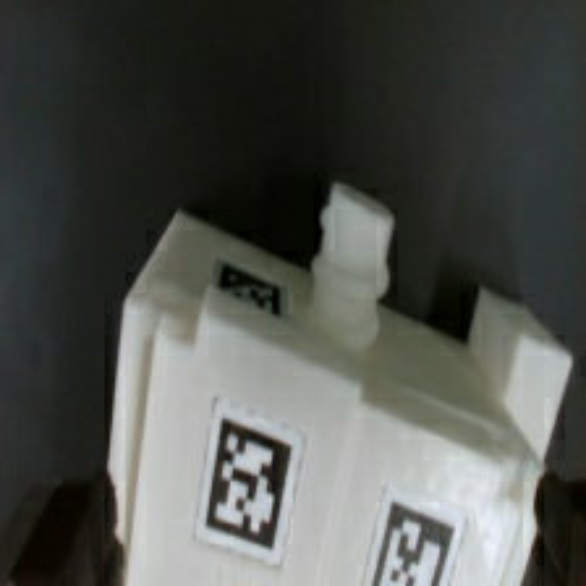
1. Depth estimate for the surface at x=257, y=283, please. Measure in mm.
The surface at x=257, y=283 sits about 133 mm away.
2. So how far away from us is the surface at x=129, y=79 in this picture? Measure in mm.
Its depth is about 148 mm.
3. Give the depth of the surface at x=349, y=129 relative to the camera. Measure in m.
It's 0.156 m away.
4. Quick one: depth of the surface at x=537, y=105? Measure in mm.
The camera is 159 mm from the surface at x=537, y=105.
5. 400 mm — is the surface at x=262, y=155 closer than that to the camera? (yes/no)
Yes.
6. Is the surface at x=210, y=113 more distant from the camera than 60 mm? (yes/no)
Yes.
